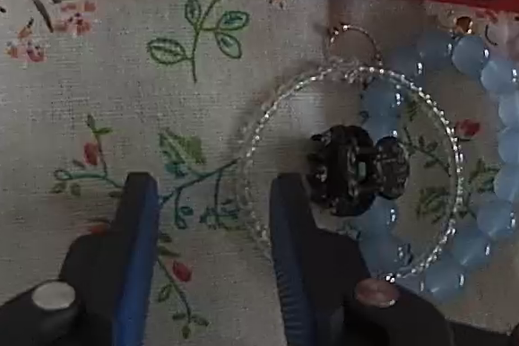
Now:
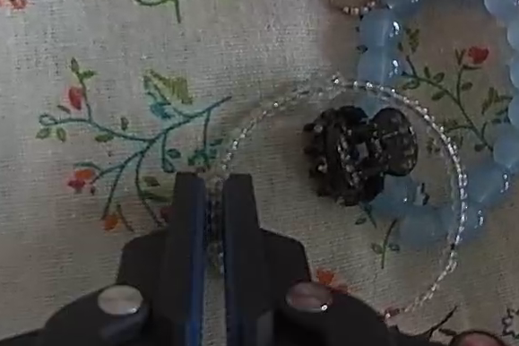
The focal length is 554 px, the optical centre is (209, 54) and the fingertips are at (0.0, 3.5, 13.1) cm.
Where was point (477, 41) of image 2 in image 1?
[470, 114]
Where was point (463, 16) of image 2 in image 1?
[460, 89]
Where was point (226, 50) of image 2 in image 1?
[238, 113]
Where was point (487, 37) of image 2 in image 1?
[480, 110]
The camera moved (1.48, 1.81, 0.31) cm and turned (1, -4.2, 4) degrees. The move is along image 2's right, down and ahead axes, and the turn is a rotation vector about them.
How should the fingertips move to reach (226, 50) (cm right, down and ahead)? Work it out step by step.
Same point in image 1: (238, 113)
Lens distortion: small
Corrected for the turn = (238, 113) rotated by (-1, 4.2, -4) degrees = (283, 120)
Disparity in y = 120 − 50 = 70 px
Pixels from centre = 120 − 54 = 66 px
Depth = (focal length × move down − pixels from centre × move ahead) ÷ disparity = (554 × 1.81 − 66 × 0.31) ÷ 70 = (1002.74 − 20.46) ÷ 70 = 982.28 ÷ 70 = 14.0 cm
Right of the camera = (x − centre x) × depth ÷ focal length = (226 − 209) × 14.0 ÷ 554 = 0.4 cm
Down from the camera = (y − centre y) × depth ÷ focal length = (50 − 54) × 14.0 ÷ 554 = -0.1 cm
From the fingertips = (right, down, depth) − fingertips = (0.4, -0.1, 14.0) − (0.0, 3.5, 13.1) = (0.4, -3.6, 0.9) cm
Would the fingertips close on that exact spot? no
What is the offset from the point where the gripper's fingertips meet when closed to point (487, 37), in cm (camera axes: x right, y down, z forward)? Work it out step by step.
Same point in image 1: (480, 110)
Lens distortion: too large to triangulate
Depth by eye ≈ 14.1 cm
Right of the camera ≈ 7.8 cm
Down from the camera ≈ -0.5 cm
From the fingertips = (right, down, depth) − fingertips = (7.8, -0.5, 14.1) − (0.0, 3.5, 13.1) = (7.8, -4.0, 1.0) cm
Would the fingertips close on that exact spot? no
